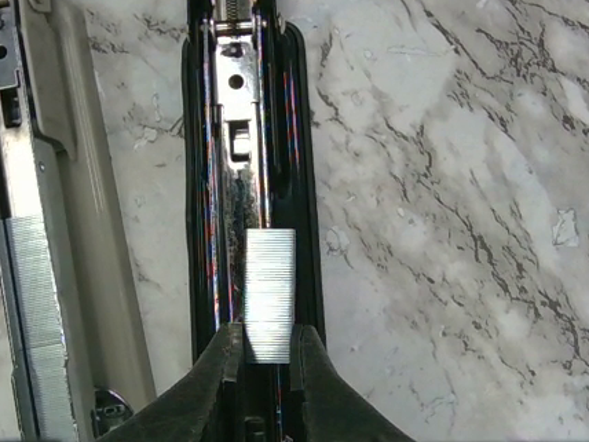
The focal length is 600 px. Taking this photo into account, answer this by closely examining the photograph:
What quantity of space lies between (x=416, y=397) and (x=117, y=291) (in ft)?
0.317

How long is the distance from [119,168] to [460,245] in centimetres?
10.9

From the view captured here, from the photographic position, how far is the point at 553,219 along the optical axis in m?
0.180

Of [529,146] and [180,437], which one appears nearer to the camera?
[180,437]

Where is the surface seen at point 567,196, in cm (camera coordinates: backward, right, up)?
(-18.0, 8.2, 0.7)

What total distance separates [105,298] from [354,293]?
0.075 m

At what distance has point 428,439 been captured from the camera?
178 millimetres

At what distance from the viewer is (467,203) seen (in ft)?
0.596

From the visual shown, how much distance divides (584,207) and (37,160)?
0.520 feet

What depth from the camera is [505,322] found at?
0.586 ft

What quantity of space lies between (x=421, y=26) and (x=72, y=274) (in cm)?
12.7

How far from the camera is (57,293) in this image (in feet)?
0.525

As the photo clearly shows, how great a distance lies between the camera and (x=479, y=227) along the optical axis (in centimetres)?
18.1

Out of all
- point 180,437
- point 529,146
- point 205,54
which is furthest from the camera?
point 529,146

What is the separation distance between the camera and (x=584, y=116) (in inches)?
7.12

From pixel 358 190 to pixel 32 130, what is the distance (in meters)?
0.094

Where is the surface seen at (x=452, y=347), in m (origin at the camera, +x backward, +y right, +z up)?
(-0.179, 0.048, -0.039)

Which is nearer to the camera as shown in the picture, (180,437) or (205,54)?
(180,437)

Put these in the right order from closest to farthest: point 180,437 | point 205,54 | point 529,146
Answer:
point 180,437 < point 205,54 < point 529,146

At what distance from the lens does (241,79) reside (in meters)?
0.161

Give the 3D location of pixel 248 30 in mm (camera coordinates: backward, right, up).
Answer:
(-162, -12, 50)

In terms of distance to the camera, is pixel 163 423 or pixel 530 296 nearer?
pixel 163 423

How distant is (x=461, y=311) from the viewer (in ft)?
0.590
